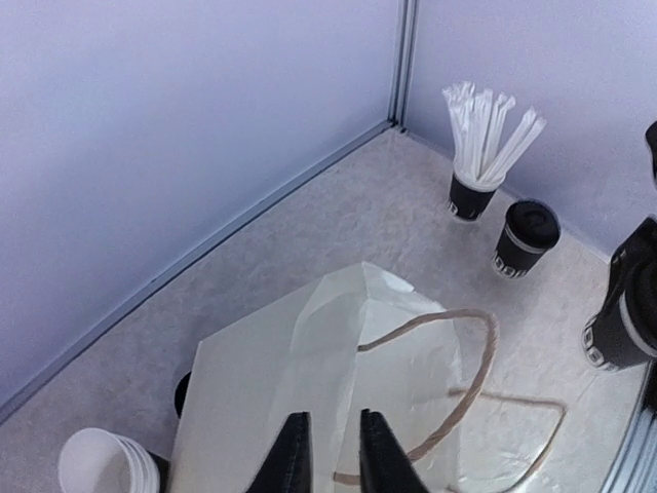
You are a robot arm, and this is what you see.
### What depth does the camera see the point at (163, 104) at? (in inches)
Roughly 16 in.

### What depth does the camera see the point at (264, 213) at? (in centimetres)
Maybe 63 cm.

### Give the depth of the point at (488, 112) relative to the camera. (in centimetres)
Depth: 50 cm.

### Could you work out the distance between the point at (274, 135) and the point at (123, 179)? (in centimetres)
They're about 27 cm apart.

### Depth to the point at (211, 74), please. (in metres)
Around 0.43 m.

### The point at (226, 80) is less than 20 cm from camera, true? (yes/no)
no

